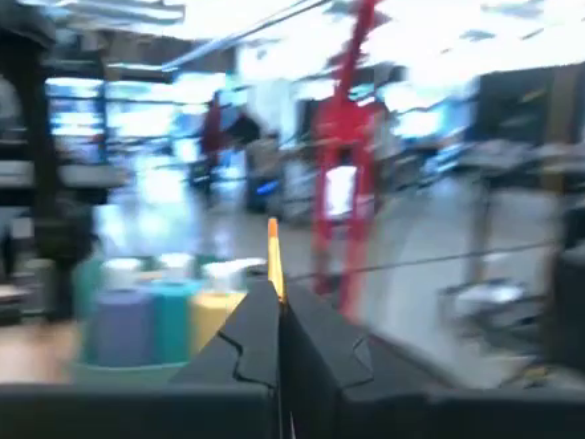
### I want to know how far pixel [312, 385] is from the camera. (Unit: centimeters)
Approximately 7.4 cm.

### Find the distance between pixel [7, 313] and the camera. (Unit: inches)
It's about 22.3 in away.

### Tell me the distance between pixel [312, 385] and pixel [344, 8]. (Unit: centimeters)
Roughly 521.9 cm in a straight line.

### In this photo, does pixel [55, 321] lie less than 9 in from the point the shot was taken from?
no

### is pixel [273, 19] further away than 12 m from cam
no

